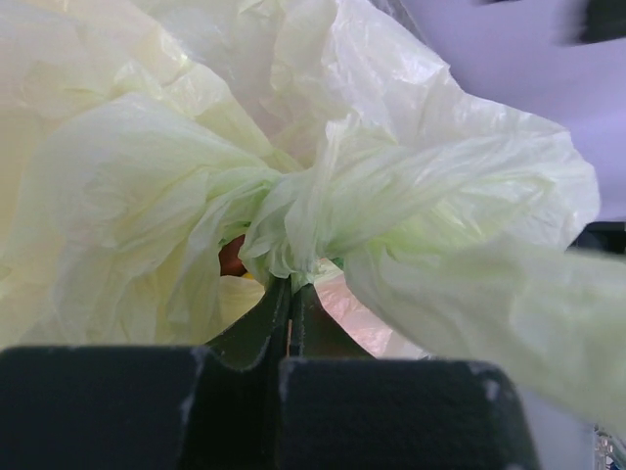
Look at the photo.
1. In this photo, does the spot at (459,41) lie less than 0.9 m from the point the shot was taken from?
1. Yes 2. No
1
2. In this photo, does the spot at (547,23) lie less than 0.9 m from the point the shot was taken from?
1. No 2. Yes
2
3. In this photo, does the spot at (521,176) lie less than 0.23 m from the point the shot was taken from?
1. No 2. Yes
2
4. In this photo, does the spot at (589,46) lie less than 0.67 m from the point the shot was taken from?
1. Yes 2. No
1
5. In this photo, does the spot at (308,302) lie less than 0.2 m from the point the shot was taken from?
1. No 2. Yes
2
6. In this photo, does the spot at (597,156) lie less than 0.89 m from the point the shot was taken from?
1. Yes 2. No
1
